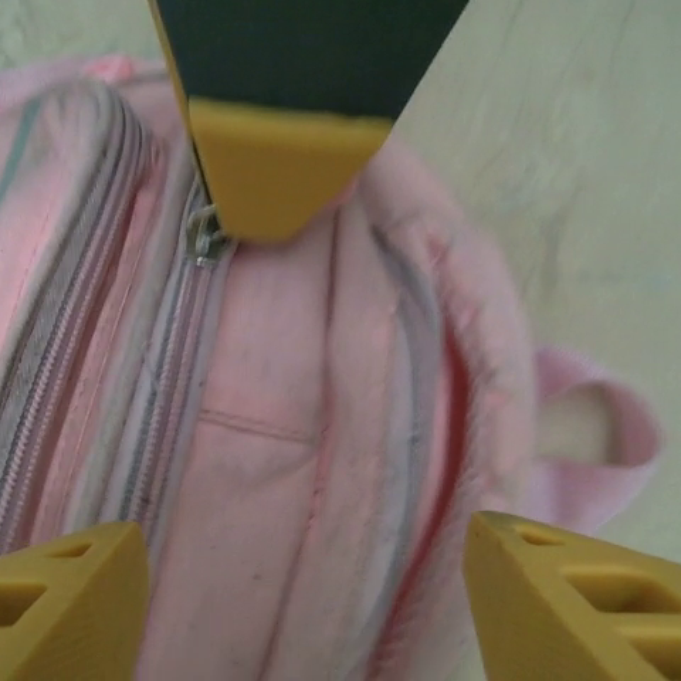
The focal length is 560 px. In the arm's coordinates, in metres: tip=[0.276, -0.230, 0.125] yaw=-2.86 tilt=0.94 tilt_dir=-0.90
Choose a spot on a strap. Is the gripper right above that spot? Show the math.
Strap: pixel (576, 495)
Where the gripper would land: (449, 552)
Error right in the image ≈ 0.042 m
Error up in the image ≈ 0.016 m
Image right, in the arm's axes = (cos(yaw), sin(yaw)) = (cos(-2.86), sin(-2.86)) = (-0.961, -0.278)
Image up, in the arm's axes = (-sin(yaw), cos(yaw)) = (0.278, -0.961)
Move = error right × image right + error up × image up = 0.042 × (-0.961, -0.278) + 0.016 × (0.278, -0.961) = (-0.036, -0.027) m
Goal = tip + move = (0.276, -0.230) + (-0.036, -0.027) = (0.240, -0.257) m
Length of the move = √((-0.036)² + (-0.027)²) = 0.045 m
Lined up (within 0.02 m)? 0.045 ≥ 0.02, so no
